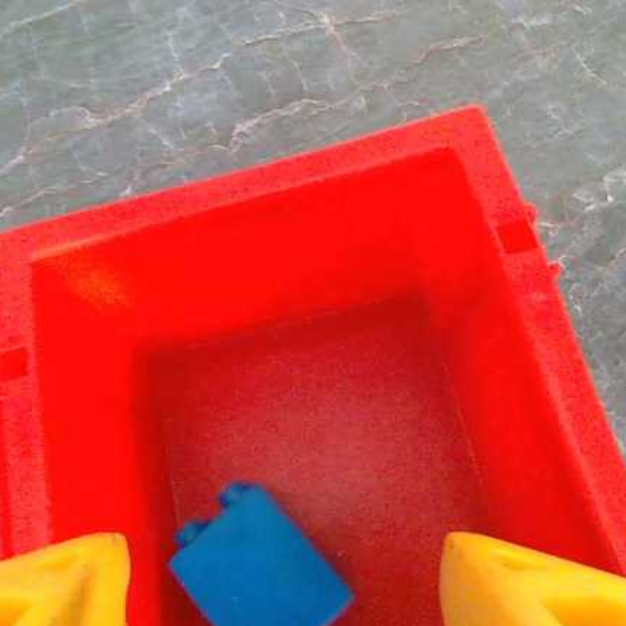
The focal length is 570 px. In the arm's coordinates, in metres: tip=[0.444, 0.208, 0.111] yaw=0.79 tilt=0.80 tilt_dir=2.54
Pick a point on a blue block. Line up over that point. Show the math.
Blue block: at (261, 581)
Where the gripper would land: (325, 553)
Gap right in the picture ≈ -0.016 m
Gap up in the picture ≈ -0.006 m
Picture right, in the arm's axes = (cos(yaw), sin(yaw)) = (cos(0.79), sin(0.79)) = (0.704, 0.710)
Picture up, in the arm's axes = (-sin(yaw), cos(yaw)) = (-0.710, 0.704)
Move = gap right × picture right + gap up × picture up = -0.016 × (0.704, 0.710) + (-0.006) × (-0.710, 0.704) = (-0.007, -0.016) m
Target = tip + move = (0.444, 0.208) + (-0.007, -0.016) = (0.437, 0.192) m
Length of the move = √((-0.007)² + (-0.016)²) = 0.017 m
Lined up to begin with (within 0.02 m)? 0.017 < 0.02, so yes
